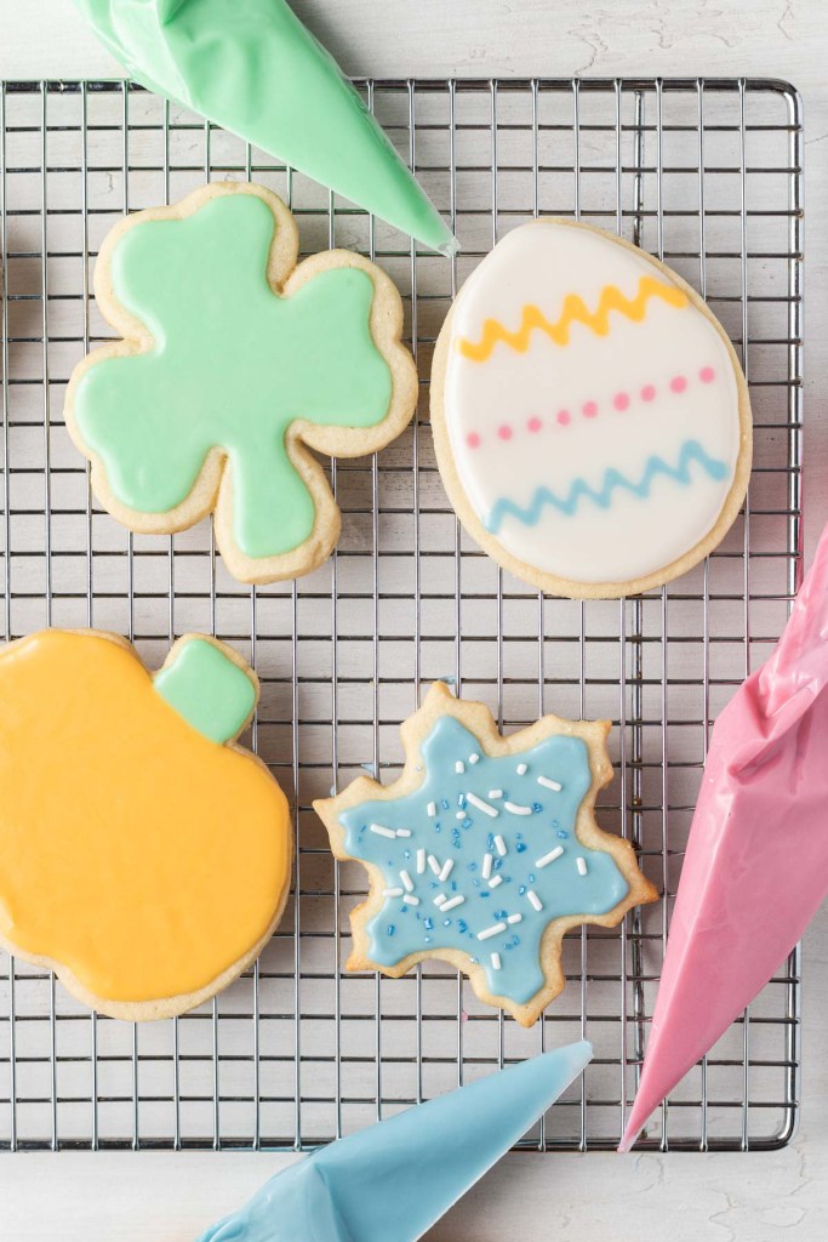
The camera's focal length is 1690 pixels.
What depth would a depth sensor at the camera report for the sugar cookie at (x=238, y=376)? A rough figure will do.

Approx. 38 centimeters.

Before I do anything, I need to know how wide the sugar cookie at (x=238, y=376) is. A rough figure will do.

Approx. 8 centimeters.

